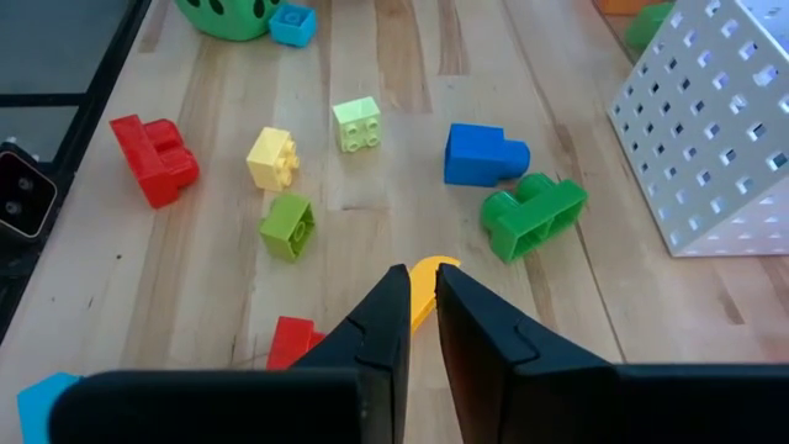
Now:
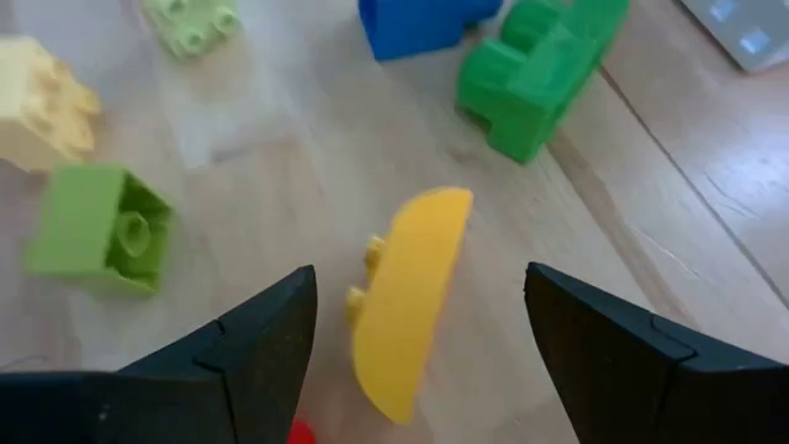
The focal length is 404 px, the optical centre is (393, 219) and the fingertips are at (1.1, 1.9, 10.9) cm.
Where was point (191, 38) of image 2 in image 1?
[352, 145]
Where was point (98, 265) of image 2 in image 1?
[286, 239]
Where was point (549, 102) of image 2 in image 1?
[518, 234]
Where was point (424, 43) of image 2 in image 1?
[474, 181]
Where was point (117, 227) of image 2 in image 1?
[296, 226]
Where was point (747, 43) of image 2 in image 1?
[672, 237]
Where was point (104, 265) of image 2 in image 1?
[288, 240]
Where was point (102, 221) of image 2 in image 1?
[293, 222]
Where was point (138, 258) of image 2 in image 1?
[296, 242]
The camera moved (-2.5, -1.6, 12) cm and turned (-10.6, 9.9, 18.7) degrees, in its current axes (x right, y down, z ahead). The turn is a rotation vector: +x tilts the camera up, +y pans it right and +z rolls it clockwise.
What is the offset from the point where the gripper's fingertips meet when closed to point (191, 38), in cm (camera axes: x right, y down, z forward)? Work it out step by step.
Match in image 1: (352, 145)
Lens distortion: too large to triangulate
Depth ≈ 16.1 cm
Right of the camera ≈ -8.2 cm
Down from the camera ≈ -7.3 cm
Offset = (right, down, depth) − fingertips = (-8.2, -7.3, 16.1) − (1.1, 1.9, 10.9) = (-9.3, -9.2, 5.2) cm
If I closed now, would that point be between the fingertips? no
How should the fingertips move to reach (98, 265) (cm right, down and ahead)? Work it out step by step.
Match in image 1: (286, 239)
Lens distortion: small
Without the rotation = (286, 239) rotated by (10.6, -9.9, -18.7) degrees = (209, 211)
Shift in x = 209 − 98 = 111 px
Pixels from centre = 209 − 393 = -184 px
Depth = (focal length × move right − pixels from centre × move ahead) ÷ shift = (404 × (-2.5) − (-184) × 12) ÷ 111 = (-1010 − (-2208)) ÷ 111 = 1198 ÷ 111 = 10.8 cm
Right of the camera = (x − centre x) × depth ÷ focal length = (98 − 393) × 10.8 ÷ 404 = -7.9 cm
Down from the camera = (y − centre y) × depth ÷ focal length = (265 − 219) × 10.8 ÷ 404 = 1.2 cm
Offset = (right, down, depth) − fingertips = (-7.9, 1.2, 10.8) − (1.1, 1.9, 10.9) = (-9.0, -0.7, -0.1) cm
If I closed now, would that point be between the fingertips? no
